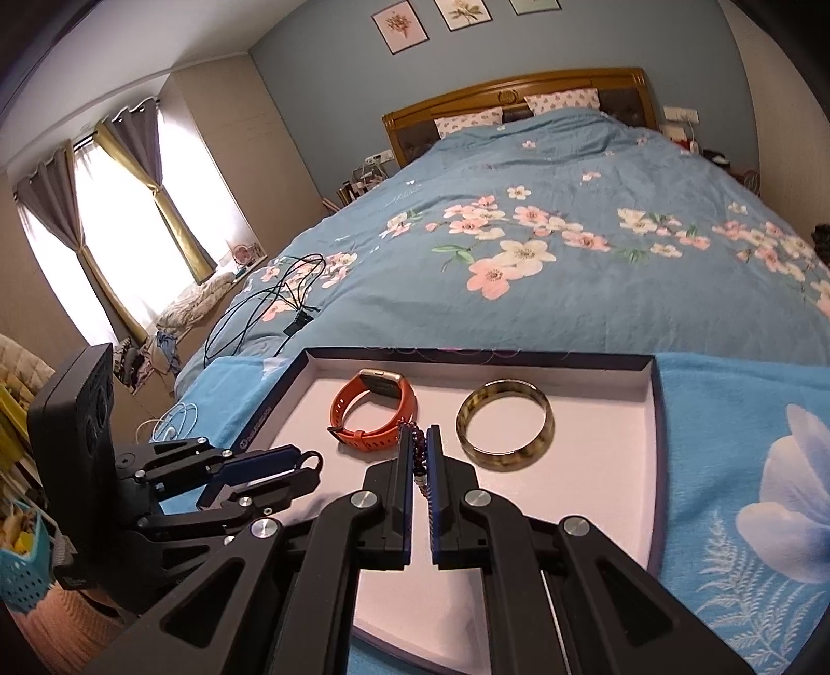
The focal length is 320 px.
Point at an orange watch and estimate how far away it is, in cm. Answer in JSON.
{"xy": [384, 383], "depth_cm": 24.0}
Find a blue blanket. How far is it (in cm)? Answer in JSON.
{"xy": [563, 230], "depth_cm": 49.9}
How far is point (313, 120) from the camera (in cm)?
201.5
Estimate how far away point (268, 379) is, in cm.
33.1
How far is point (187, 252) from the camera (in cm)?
188.3
